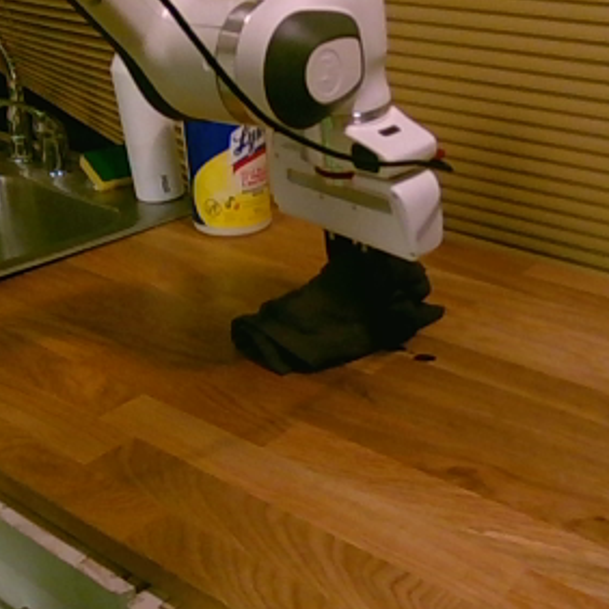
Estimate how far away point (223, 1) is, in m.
0.638
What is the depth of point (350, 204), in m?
0.775
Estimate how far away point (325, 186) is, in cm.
79.5
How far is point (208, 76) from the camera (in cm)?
63.5
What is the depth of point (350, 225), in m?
0.788
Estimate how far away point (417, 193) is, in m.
0.718
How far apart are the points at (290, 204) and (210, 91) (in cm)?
20.7
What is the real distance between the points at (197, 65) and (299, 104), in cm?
8.4
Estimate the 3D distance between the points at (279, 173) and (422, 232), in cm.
18.6
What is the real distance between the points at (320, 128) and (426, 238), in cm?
12.8
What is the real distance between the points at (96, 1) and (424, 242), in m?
0.308
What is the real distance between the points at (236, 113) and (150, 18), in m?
0.093
